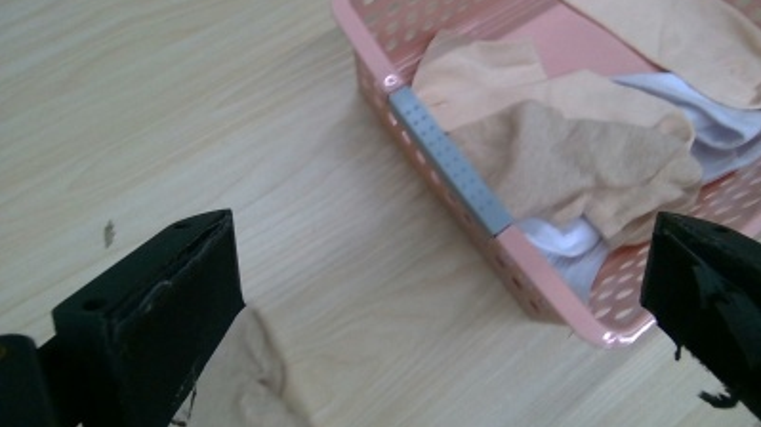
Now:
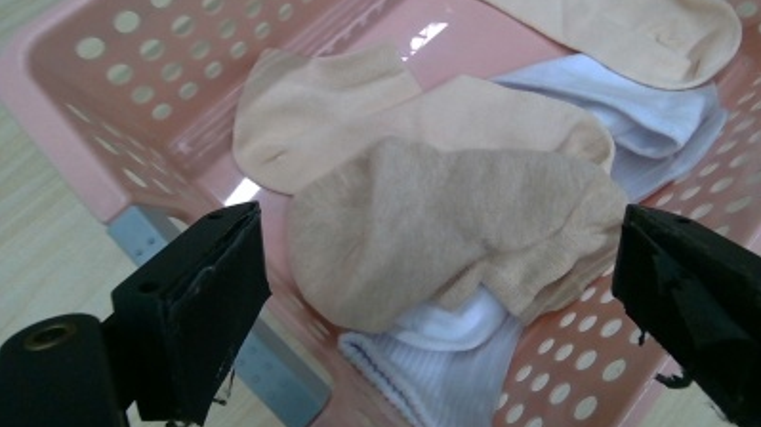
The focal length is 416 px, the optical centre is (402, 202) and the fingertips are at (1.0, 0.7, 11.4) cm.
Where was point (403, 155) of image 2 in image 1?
[540, 112]
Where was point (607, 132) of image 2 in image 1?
[690, 124]
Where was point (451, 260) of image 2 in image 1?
[570, 184]
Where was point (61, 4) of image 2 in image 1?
out of view
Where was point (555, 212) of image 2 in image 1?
[650, 165]
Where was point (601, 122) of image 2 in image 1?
[687, 117]
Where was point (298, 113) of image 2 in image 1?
[458, 77]
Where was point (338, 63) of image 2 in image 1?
[492, 48]
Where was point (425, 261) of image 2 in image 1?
[552, 182]
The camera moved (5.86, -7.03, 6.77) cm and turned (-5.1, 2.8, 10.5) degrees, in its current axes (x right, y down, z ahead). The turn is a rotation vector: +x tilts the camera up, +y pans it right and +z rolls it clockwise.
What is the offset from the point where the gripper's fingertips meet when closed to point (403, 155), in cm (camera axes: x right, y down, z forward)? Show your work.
Match in image 1: (540, 112)
Lens distortion: small
With the camera's turn undone = (540, 112) rotated by (5.1, -2.8, -10.5) degrees = (499, 52)
Shift in y = 52 − 155 = -103 px
Pixels from centre = 52 − 202 = -150 px
Depth = (focal length × move down − pixels from centre × move ahead) ÷ shift = (416 × (-7.03) − (-150) × 6.77) ÷ (-103) = (-2924.48 − (-1015.5)) ÷ (-103) = -1908.98 ÷ (-103) = 18.5 cm
Right of the camera = (x − centre x) × depth ÷ focal length = (403 − 402) × 18.5 ÷ 416 = 0.0 cm
Down from the camera = (y − centre y) × depth ÷ focal length = (155 − 202) × 18.5 ÷ 416 = -2.1 cm
Offset = (right, down, depth) − fingertips = (0.0, -2.1, 18.5) − (1.0, 0.7, 11.4) = (-1.0, -2.8, 7.1) cm
If I closed now, would that point be between the fingertips? no
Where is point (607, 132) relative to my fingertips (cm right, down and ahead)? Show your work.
Match in image 1: (690, 124)
Lens distortion: small
With the camera's turn undone = (690, 124) rotated by (5.1, -2.8, -10.5) degrees = (646, 39)
Shift in y = 39 − 132 = -93 px
Pixels from centre = 39 − 202 = -163 px
Depth = (focal length × move down − pixels from centre × move ahead) ÷ shift = (416 × (-7.03) − (-163) × 6.77) ÷ (-93) = (-2924.48 − (-1103.51)) ÷ (-93) = -1820.97 ÷ (-93) = 19.6 cm
Right of the camera = (x − centre x) × depth ÷ focal length = (607 − 402) × 19.6 ÷ 416 = 9.7 cm
Down from the camera = (y − centre y) × depth ÷ focal length = (132 − 202) × 19.6 ÷ 416 = -3.3 cm
Offset = (right, down, depth) − fingertips = (9.7, -3.3, 19.6) − (1.0, 0.7, 11.4) = (8.7, -4.0, 8.2) cm
If I closed now, would that point be between the fingertips? no
